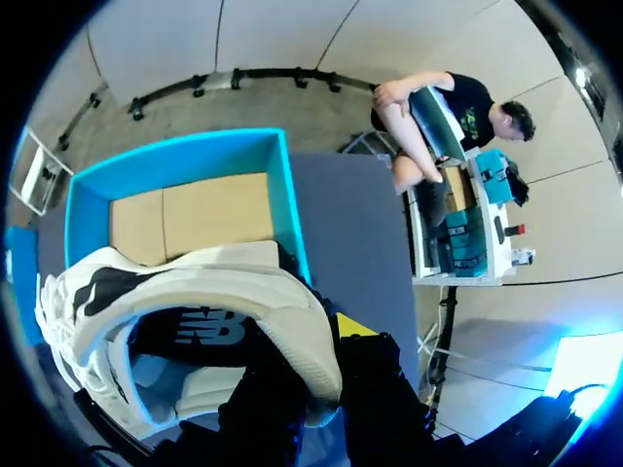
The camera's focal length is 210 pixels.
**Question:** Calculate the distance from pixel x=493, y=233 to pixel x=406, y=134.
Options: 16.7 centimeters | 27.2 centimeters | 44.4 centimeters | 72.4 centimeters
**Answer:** 72.4 centimeters

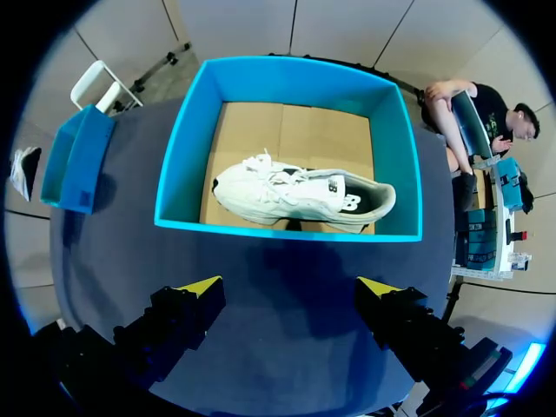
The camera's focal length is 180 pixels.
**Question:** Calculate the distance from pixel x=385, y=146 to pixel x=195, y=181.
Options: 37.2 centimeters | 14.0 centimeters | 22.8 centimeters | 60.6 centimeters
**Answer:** 37.2 centimeters

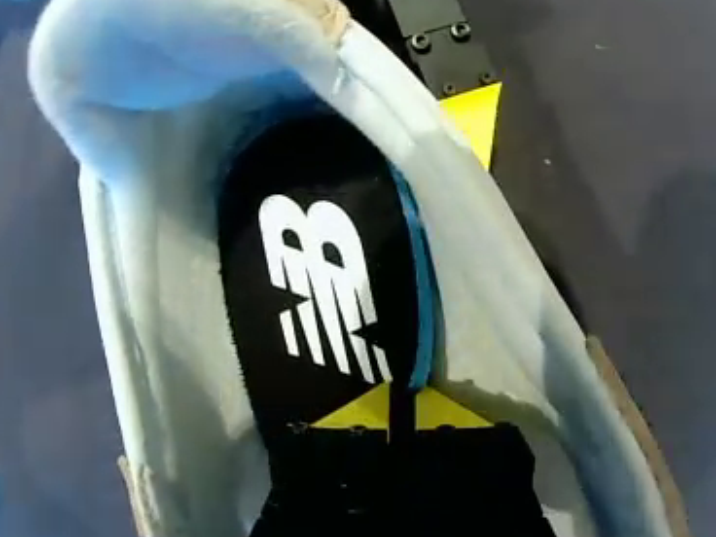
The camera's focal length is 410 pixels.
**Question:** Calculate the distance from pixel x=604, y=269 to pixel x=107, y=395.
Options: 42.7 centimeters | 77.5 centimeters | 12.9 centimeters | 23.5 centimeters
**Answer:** 23.5 centimeters

